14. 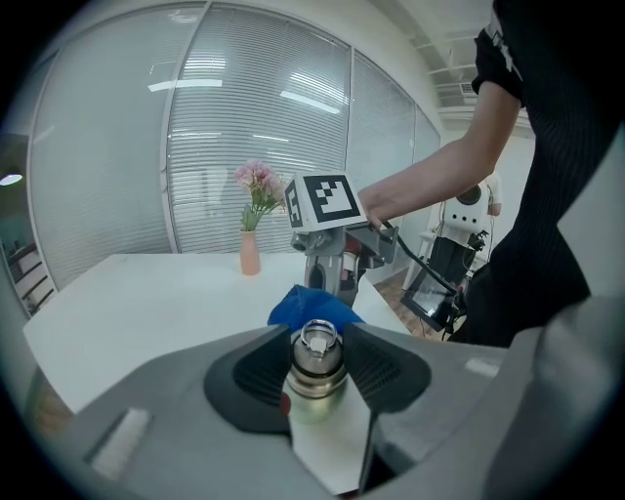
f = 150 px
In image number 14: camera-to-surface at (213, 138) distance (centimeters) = 53
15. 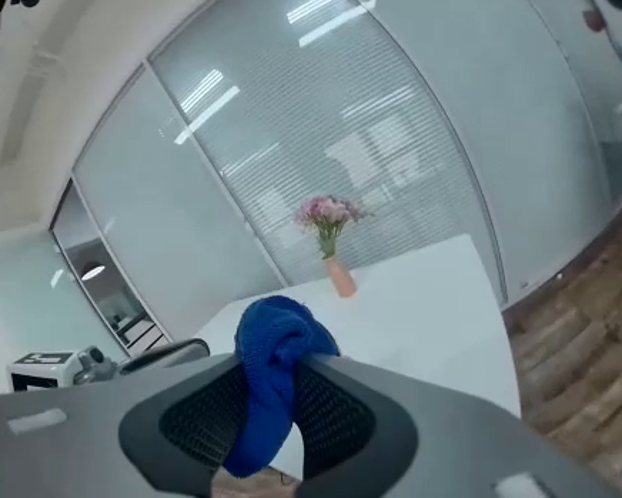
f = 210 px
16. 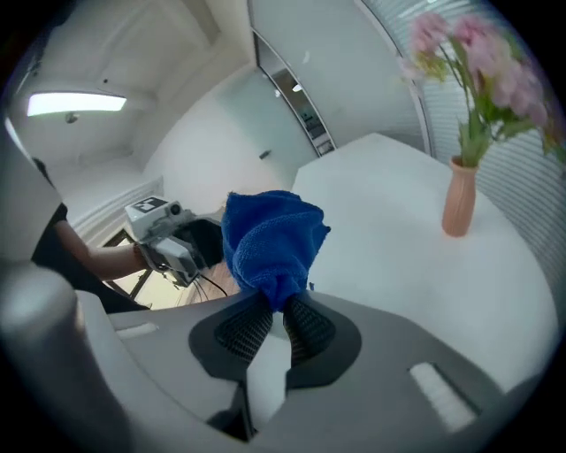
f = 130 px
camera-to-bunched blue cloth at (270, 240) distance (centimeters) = 10
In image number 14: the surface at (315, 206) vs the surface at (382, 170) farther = surface at (382, 170)
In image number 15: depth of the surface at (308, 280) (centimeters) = 113
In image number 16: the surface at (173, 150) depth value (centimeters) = 212
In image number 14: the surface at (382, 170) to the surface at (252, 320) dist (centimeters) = 144
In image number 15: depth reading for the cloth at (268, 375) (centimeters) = 10
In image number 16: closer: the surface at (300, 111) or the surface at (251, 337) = surface at (251, 337)
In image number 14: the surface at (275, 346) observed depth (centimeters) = 7
